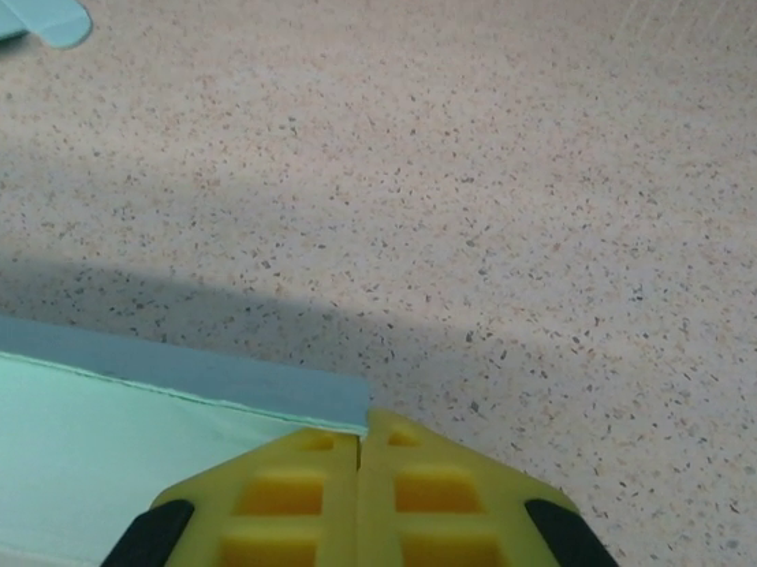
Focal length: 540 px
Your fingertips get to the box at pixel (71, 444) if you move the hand 60 millimetres to the left, 15 millimetres down and 13 millimetres forward.
